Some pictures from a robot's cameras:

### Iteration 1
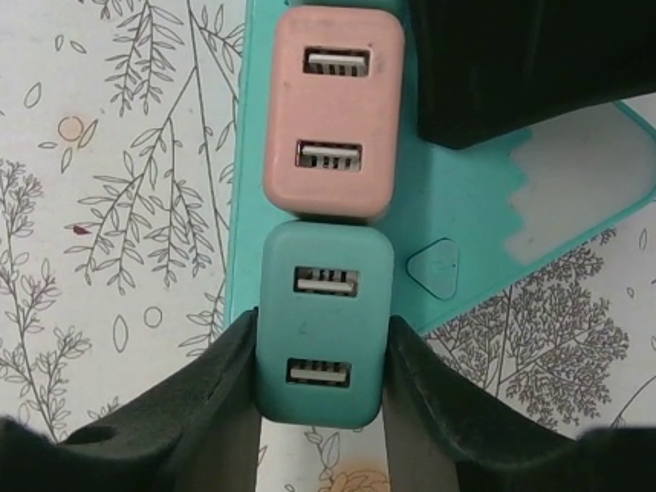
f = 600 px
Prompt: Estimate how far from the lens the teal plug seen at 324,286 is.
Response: Around 11.7 cm.

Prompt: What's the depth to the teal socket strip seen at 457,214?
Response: Maybe 15.9 cm.

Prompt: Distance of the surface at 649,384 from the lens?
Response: Somewhere near 21.8 cm.

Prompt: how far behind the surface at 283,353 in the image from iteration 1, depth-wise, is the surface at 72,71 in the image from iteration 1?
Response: I'd say 6.6 cm.

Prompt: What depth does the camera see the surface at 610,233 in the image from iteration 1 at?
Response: I'd say 21.3 cm.


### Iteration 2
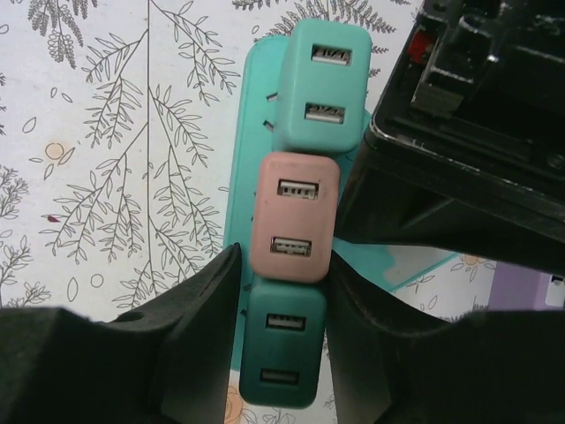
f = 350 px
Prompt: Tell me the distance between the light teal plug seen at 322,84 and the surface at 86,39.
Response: Best guess: 11.9 cm.

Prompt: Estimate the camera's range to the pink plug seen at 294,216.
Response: Roughly 11.2 cm.

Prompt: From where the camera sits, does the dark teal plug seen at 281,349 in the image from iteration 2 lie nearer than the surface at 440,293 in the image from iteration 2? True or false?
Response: True


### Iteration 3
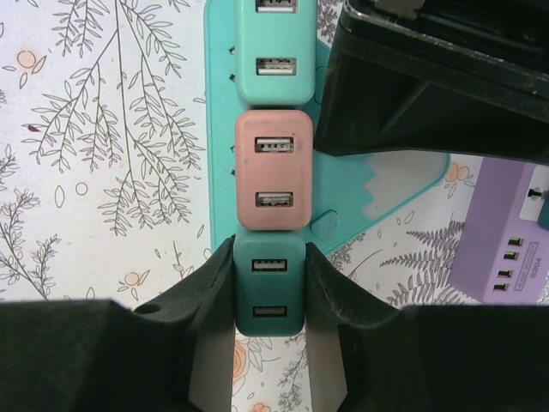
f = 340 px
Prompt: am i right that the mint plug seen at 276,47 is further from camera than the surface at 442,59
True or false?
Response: True

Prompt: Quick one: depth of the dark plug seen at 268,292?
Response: Close to 11.9 cm.

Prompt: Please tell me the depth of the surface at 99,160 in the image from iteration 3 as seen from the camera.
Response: 17.0 cm.

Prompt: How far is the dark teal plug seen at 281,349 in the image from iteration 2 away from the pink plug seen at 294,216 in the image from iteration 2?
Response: roughly 4.4 cm

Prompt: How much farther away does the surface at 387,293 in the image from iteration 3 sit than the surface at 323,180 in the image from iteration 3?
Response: The gap is 7.5 cm.

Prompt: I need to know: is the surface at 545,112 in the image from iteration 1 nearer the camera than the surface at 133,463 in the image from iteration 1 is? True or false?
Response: False

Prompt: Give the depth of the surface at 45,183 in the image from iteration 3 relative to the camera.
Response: It's roughly 16.7 cm from the lens.

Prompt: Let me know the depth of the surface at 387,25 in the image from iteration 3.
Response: The depth is 6.9 cm.

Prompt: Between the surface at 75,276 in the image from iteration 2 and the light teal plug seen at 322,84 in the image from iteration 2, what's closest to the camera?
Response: It's the light teal plug seen at 322,84 in the image from iteration 2.

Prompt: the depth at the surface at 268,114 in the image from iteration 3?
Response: Its depth is about 10.8 cm.

